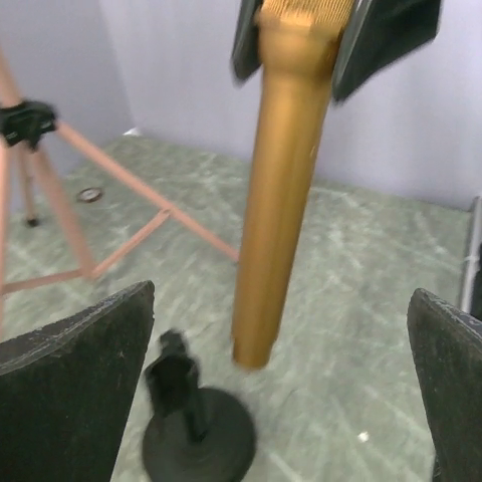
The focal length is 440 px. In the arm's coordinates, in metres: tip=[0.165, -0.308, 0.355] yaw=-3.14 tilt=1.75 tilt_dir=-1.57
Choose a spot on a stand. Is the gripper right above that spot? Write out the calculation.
Stand: pixel (192, 427)
Going straight down, the gripper lands: below the picture
Error right in the picture ≈ -0.091 m
Error up in the picture ≈ 0.090 m
Picture right, in the arm's axes = (cos(yaw), sin(yaw)) = (cos(-3.14), sin(-3.14)) = (-1.000, -0.002)
Picture up, in the arm's axes = (-sin(yaw), cos(yaw)) = (0.002, -1.000)
Move = error right × picture right + error up × picture up = -0.091 × (-1.000, -0.002) + 0.090 × (0.002, -1.000) = (0.091, -0.090) m
Goal = tip + move = (0.165, -0.308) + (0.091, -0.090) = (0.256, -0.398) m
Length of the move = √(0.091² + (-0.090)²) = 0.128 m
Lined up (within 0.02 m)? 0.128 ≥ 0.02, so no
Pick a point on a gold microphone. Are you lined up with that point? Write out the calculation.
Gold microphone: pixel (283, 181)
Going straight down, the gripper lands: below the picture
Error right in the picture ≈ -0.002 m
Error up in the picture ≈ 0.085 m
Picture right, in the arm's axes = (cos(yaw), sin(yaw)) = (cos(-3.14), sin(-3.14)) = (-1.000, -0.002)
Picture up, in the arm's axes = (-sin(yaw), cos(yaw)) = (0.002, -1.000)
Move = error right × picture right + error up × picture up = -0.002 × (-1.000, -0.002) + 0.085 × (0.002, -1.000) = (0.002, -0.085) m
Goal = tip + move = (0.165, -0.308) + (0.002, -0.085) = (0.167, -0.393) m
Length of the move = √(0.002² + (-0.085)²) = 0.085 m
Lined up (within 0.02 m)? 0.085 ≥ 0.02, so no
